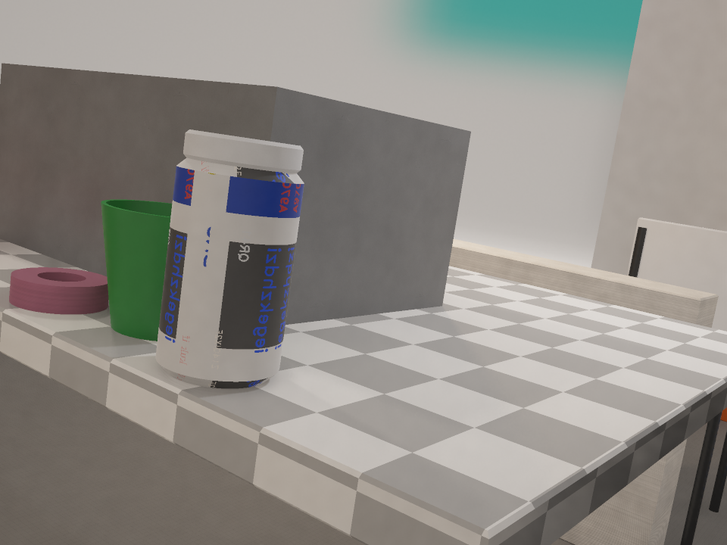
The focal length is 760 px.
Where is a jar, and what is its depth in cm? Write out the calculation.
Location: (229, 260)
Edge pixels: (211, 386), (245, 137)
Span in the image = sqrt((245 - 211)^2 + (386 - 137)^2) = 251 px
Actual span: about 13.1 cm
Distance from the camera = focal length * actual span / span in the image = 760 * 13.1 / 251 = 39.7 cm
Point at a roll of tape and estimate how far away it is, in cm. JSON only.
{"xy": [57, 293], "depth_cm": 50.5}
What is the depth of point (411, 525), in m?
0.309
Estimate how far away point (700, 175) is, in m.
4.390
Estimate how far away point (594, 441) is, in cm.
41.1
